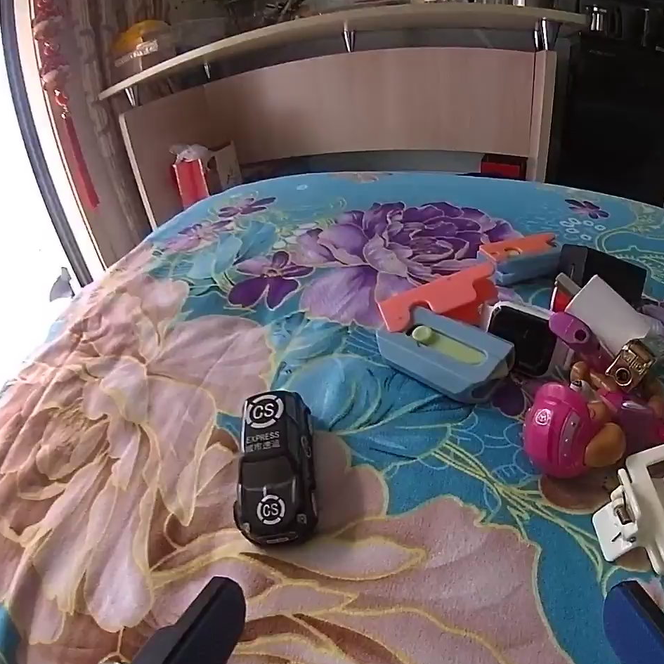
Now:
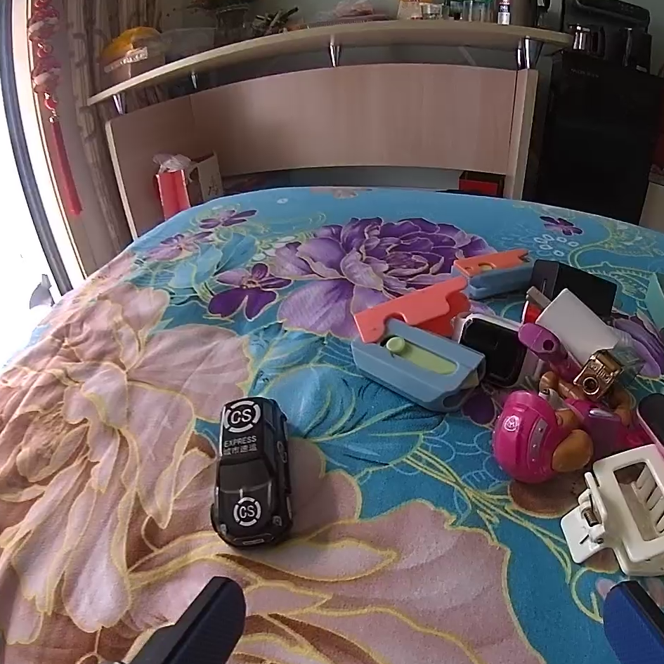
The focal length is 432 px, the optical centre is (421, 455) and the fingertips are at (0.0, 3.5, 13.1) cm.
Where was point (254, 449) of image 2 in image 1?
[277, 445]
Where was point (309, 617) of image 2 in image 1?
[335, 617]
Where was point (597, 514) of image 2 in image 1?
[630, 512]
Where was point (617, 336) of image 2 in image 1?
[649, 324]
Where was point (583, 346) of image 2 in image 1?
[614, 334]
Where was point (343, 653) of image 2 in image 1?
[369, 654]
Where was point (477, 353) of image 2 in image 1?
[506, 341]
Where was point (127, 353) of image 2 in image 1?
[146, 347]
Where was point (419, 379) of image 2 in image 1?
[446, 368]
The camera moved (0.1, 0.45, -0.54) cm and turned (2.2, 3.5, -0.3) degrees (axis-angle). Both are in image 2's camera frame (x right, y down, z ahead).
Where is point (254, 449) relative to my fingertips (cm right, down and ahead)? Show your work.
Match in image 1: (277, 445)
Lens distortion: small
Without the rotation = (277, 445) rotated by (-2.2, -3.5, 0.3) degrees = (247, 461)
Parallax in y = 461 - 449 = 12 px
Pixels from centre = 461 - 455 = 6 px
Depth = (focal length * move down - pixels from centre * move ahead) / parallax = (432 * 0.45 - 6 * (-0.54)) / 12 = (194.4 - (-3.24)) / 12 = 197.64 / 12 = 16.5 cm
Right of the camera ≈ -6.7 cm
Down from the camera ≈ -0.2 cm
Offset = (right, down, depth) - fingertips = (-6.7, -0.2, 16.5) - (0.0, 3.5, 13.1) = (-6.7, -3.7, 3.4) cm
Between the fingers? no
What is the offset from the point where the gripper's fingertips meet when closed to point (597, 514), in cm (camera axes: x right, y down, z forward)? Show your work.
Match in image 1: (630, 512)
Lens distortion: significant, but it mostly cancels in the depth
Without the rotation = (630, 512) rotated by (-2.2, -3.5, 0.3) degrees = (599, 528)
Parallax in y = 528 - 514 = 14 px
Pixels from centre = 528 - 455 = 73 px
Depth = (focal length * move down - pixels from centre * move ahead) / parallax = (432 * 0.45 - 73 * (-0.54)) / 14 = (194.4 - (-39.42)) / 14 = 233.82 / 14 = 16.7 cm
Right of the camera ≈ 7.2 cm
Down from the camera ≈ 2.4 cm
Offset = (right, down, depth) - fingertips = (7.2, 2.4, 16.7) - (0.0, 3.5, 13.1) = (7.2, -1.1, 3.6) cm
Between the fingers? no
